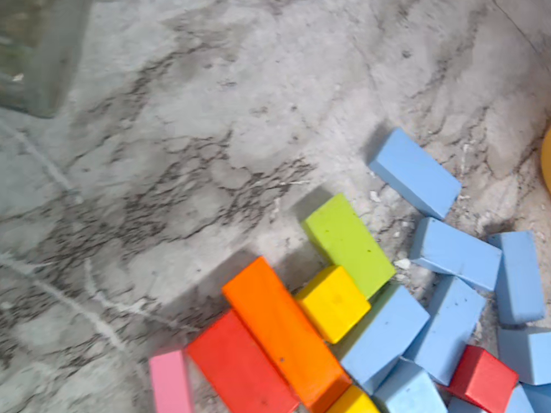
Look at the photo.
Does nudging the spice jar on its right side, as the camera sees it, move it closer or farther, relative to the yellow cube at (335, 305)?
Farther
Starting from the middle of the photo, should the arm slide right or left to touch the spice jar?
Left
